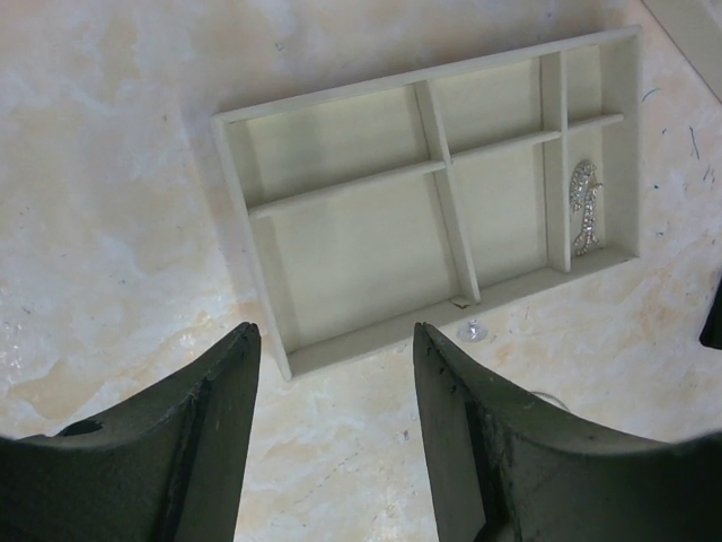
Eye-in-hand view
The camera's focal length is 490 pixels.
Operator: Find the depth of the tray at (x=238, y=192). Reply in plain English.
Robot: The distance from the camera to the tray at (x=238, y=192) comes out to 0.214 m.
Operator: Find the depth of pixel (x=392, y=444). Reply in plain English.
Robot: The distance from the camera to pixel (x=392, y=444) comes out to 0.313 m.
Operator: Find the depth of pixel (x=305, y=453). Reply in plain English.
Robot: The distance from the camera to pixel (x=305, y=453) comes out to 0.292 m.
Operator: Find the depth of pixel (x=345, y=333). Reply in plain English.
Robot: The distance from the camera to pixel (x=345, y=333) comes out to 0.276 m.
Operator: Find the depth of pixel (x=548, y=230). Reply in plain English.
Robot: The distance from the camera to pixel (x=548, y=230) comes out to 0.309 m.
